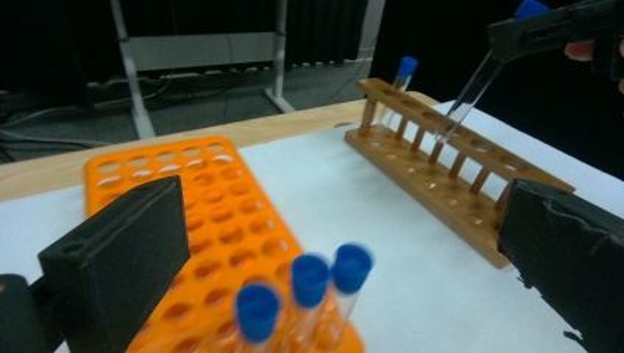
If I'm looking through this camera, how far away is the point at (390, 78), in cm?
About 150.7 cm.

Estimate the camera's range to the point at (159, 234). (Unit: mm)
About 73 mm.

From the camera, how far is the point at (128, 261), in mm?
About 62 mm.

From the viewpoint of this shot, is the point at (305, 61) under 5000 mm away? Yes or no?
Yes.

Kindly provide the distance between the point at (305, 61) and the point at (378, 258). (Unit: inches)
About 93.8 in.

